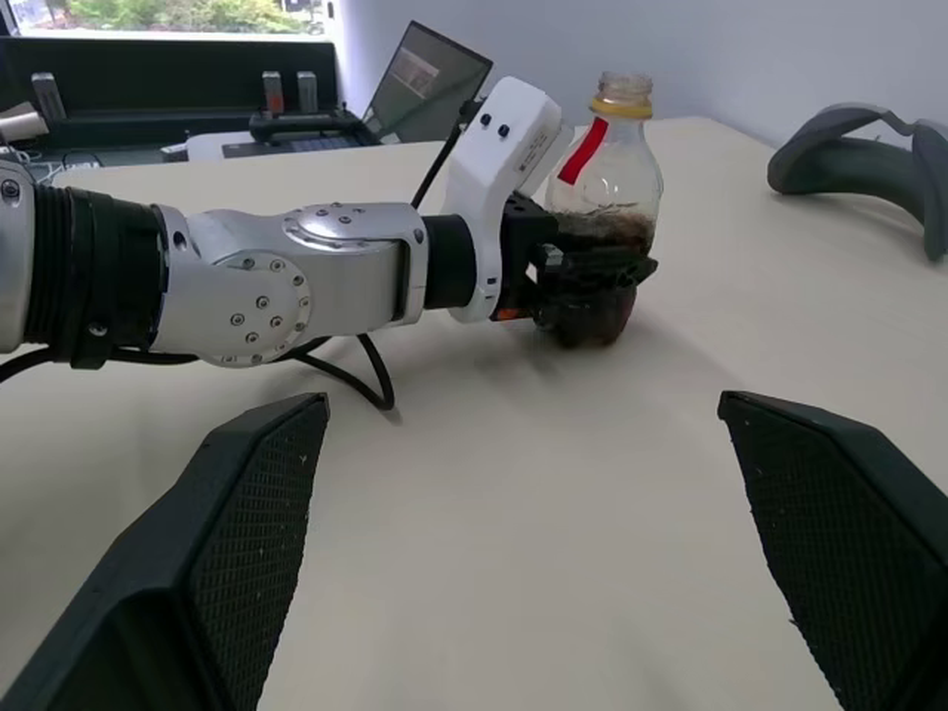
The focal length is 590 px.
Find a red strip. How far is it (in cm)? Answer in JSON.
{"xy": [587, 148], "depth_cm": 32.4}
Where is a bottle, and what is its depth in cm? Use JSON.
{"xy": [603, 188], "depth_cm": 32.7}
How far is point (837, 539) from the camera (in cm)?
7.2
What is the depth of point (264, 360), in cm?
26.3
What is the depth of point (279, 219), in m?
0.26
